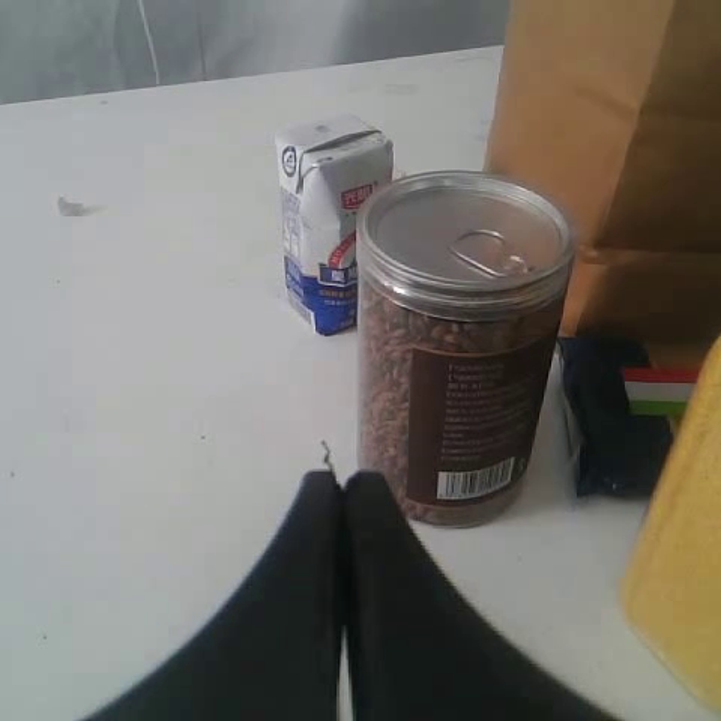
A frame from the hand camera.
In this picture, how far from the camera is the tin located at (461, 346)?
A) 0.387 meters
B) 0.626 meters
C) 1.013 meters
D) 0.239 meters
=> D
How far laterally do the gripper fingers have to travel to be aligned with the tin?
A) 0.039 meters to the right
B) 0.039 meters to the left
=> A
